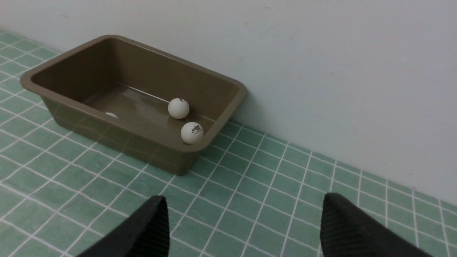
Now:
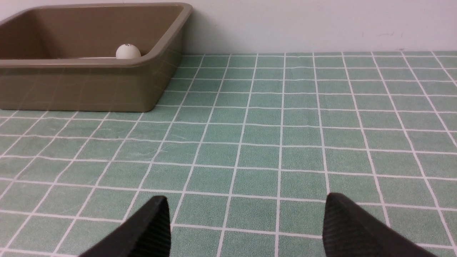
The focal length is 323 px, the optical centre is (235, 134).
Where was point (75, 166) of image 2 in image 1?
[107, 215]
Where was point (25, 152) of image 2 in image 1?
[70, 183]
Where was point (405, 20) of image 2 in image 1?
[424, 168]
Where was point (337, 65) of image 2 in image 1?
[352, 185]
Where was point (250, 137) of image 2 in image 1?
[257, 239]
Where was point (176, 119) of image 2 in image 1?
[201, 193]
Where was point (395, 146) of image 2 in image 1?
out of view
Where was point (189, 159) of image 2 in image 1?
[201, 244]
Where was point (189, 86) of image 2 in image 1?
[220, 158]
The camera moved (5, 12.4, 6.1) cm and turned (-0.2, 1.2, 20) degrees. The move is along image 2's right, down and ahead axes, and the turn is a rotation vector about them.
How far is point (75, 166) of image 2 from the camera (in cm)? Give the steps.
In image 1: (107, 215)
Lens distortion: small
With the camera's turn undone = (107, 215) rotated by (0.2, -1.2, -20) degrees = (135, 255)
Shift in y = 255 − 166 = 89 px
Pixels from centre = 255 − 134 = 121 px
Depth = (focal length × move down − pixels from centre × move ahead) ÷ shift = (323 × 12.4 − 121 × 6.1) ÷ 89 = (4005.2 − 738.1) ÷ 89 = 3267.1 ÷ 89 = 36.7 cm
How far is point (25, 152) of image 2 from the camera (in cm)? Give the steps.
In image 1: (70, 183)
Lens distortion: small
With the camera's turn undone = (70, 183) rotated by (0.2, -1.2, -20) degrees = (89, 238)
Shift in y = 238 − 152 = 86 px
Pixels from centre = 238 − 134 = 104 px
Depth = (focal length × move down − pixels from centre × move ahead) ÷ shift = (323 × 12.4 − 104 × 6.1) ÷ 86 = (4005.2 − 634.4) ÷ 86 = 3370.8 ÷ 86 = 39.2 cm
